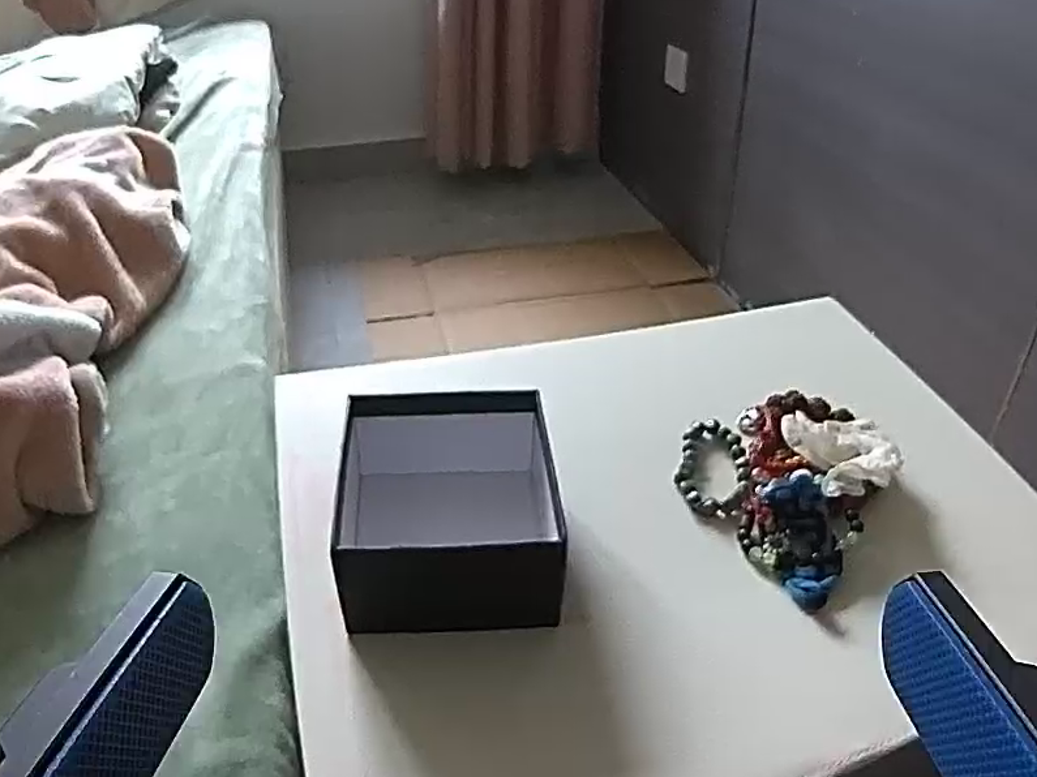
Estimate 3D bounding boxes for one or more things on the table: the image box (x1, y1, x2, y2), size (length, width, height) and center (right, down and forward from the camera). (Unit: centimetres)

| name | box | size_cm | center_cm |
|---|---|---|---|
| black open box | [331, 391, 566, 634] | [12.1, 11.5, 5.9] | [-3.6, 5.9, 39.5] |

